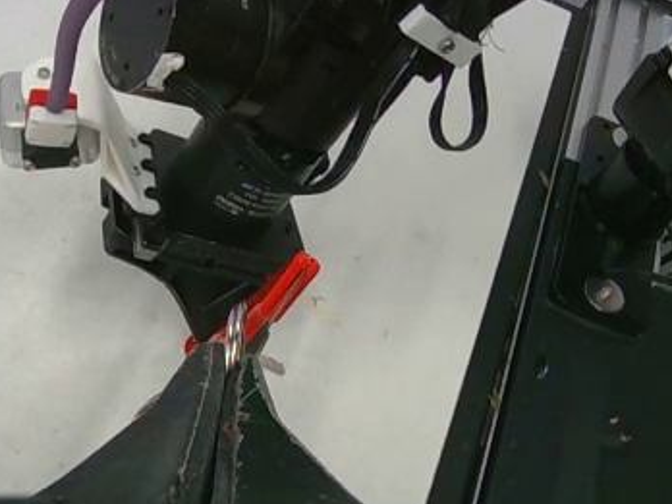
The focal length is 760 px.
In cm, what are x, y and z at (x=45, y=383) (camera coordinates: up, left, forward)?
(-7.5, 16.5, 41.5)

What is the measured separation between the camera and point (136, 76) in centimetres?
27.4

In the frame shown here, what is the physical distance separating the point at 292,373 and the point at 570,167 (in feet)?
1.00

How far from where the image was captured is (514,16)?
0.72m

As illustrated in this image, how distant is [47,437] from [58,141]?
0.600 ft

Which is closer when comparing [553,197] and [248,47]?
[248,47]

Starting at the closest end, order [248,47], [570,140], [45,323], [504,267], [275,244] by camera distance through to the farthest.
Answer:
[248,47], [275,244], [45,323], [504,267], [570,140]

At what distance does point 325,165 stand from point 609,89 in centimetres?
45.2

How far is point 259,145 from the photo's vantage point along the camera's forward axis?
0.32 metres

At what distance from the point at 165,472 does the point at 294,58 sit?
0.743 feet

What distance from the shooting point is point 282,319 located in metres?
0.48

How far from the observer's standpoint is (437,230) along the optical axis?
0.56m

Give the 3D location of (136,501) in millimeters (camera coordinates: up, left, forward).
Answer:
(-25, 20, 73)

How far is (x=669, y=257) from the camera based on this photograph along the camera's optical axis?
0.60 metres

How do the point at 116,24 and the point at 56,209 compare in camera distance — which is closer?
the point at 116,24

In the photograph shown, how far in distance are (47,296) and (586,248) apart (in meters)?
0.38

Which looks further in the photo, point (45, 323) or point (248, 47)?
point (45, 323)

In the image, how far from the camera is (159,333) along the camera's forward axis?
1.482 feet

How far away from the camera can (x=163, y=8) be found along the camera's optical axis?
0.859 ft

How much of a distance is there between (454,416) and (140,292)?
211mm

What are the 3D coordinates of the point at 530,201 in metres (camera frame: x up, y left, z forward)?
(0.038, -0.147, 0.601)

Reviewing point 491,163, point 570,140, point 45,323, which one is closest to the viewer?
point 45,323

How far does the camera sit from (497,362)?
51.2cm
